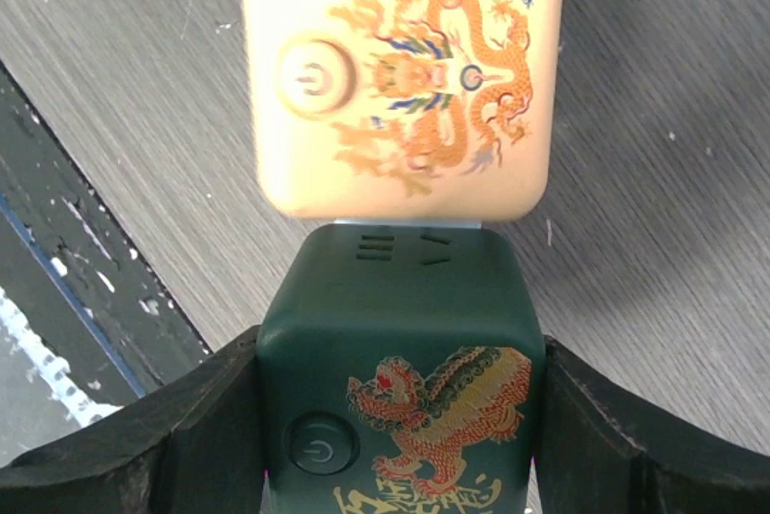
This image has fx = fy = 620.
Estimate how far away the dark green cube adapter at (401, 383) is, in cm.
11.8
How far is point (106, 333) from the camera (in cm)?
33.2
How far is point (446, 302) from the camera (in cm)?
11.9
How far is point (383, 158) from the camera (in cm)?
12.6
